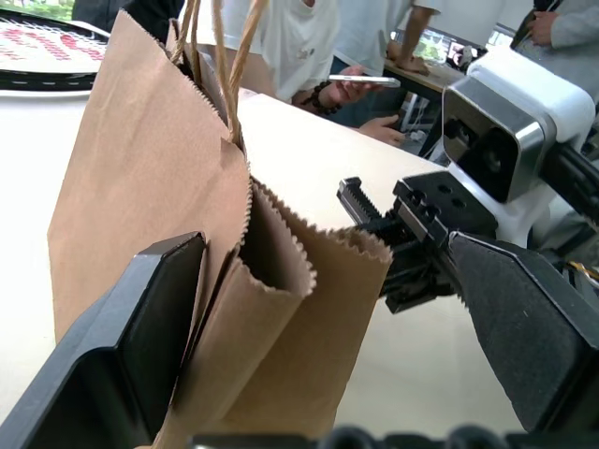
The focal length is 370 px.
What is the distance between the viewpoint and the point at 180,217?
11.0 centimetres

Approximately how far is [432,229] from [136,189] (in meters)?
0.113

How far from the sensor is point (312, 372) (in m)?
0.097

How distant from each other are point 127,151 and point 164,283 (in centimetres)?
10.0

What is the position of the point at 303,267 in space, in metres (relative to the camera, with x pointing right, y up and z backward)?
(0.001, -0.008, -0.073)

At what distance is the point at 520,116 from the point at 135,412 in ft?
0.468

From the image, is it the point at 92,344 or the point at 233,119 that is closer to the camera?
the point at 92,344

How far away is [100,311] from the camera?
0.063 meters

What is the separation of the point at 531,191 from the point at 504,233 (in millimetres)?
20

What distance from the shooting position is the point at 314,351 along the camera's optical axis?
9.5 centimetres

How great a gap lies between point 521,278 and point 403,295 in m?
0.100

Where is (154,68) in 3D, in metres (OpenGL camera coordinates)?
(-0.060, 0.066, -0.152)

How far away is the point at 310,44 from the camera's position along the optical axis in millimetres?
882

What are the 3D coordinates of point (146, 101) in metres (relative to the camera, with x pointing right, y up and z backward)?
(-0.061, 0.050, -0.147)

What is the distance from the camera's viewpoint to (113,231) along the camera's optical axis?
0.467ft

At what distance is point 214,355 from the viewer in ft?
0.239

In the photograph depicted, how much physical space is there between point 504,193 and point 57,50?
0.550 metres

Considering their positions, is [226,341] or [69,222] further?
[69,222]

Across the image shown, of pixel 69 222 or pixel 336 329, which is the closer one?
pixel 336 329

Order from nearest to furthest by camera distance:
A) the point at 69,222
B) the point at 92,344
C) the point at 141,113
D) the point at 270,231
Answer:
the point at 92,344, the point at 270,231, the point at 141,113, the point at 69,222

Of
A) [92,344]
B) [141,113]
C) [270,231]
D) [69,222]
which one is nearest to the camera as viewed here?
[92,344]

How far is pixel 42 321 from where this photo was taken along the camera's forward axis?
0.183 m

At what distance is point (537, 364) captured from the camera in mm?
68
